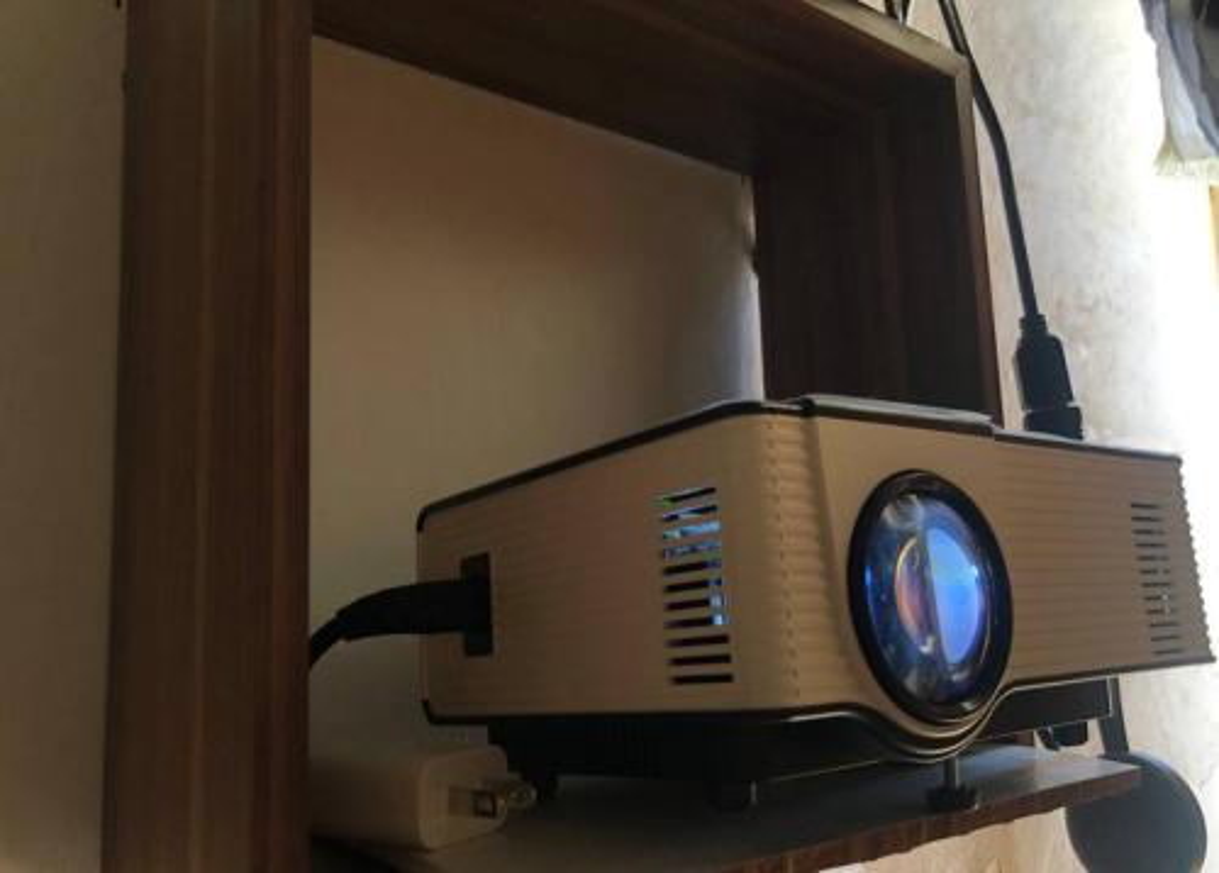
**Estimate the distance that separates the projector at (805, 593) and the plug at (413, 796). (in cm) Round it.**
It's about 12 cm.

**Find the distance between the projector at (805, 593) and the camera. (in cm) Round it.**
Roughly 45 cm from the viewpoint.

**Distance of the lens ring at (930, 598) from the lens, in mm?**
About 482 mm from the camera.

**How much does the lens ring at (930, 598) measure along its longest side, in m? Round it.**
About 0.07 m.

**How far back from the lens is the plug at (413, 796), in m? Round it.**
Roughly 0.49 m from the viewpoint.

